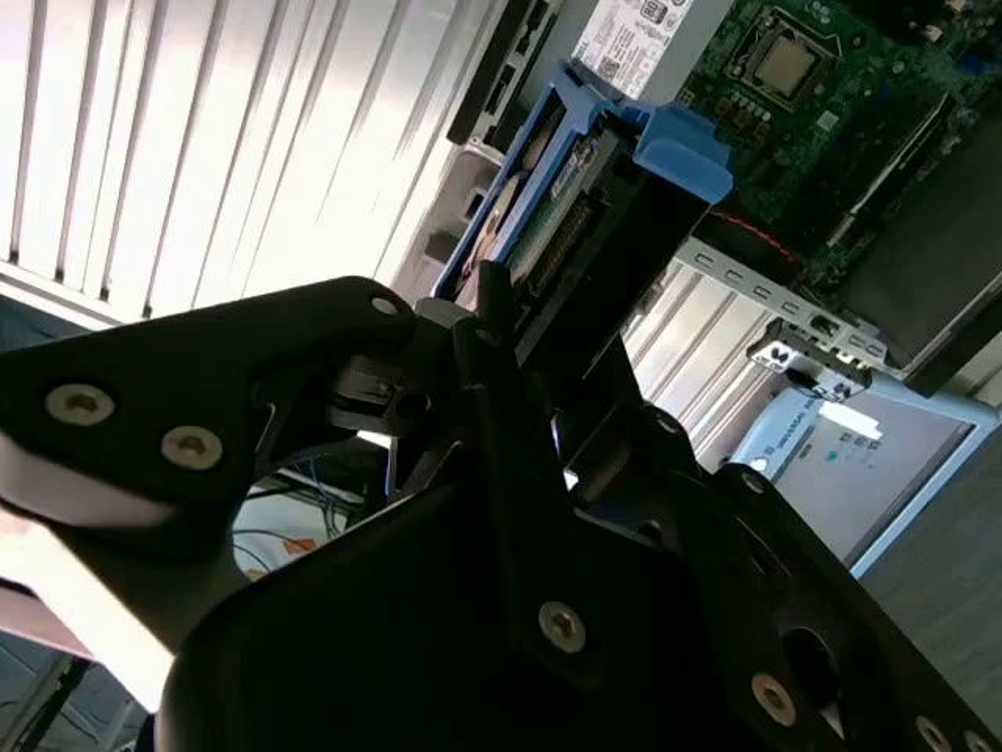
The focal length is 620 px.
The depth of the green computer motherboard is 43 centimeters.
